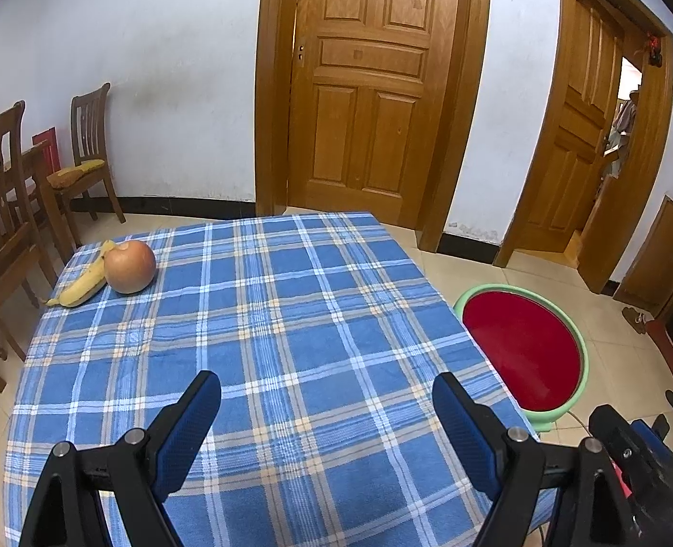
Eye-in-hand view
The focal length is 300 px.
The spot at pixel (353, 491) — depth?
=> about 181 millimetres
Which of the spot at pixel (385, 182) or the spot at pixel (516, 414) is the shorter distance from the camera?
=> the spot at pixel (516, 414)
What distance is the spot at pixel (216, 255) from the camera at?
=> about 400 millimetres
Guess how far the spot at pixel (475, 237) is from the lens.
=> about 1434 millimetres
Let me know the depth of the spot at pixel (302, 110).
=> about 1395 millimetres
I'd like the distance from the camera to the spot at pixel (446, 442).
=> about 217 millimetres
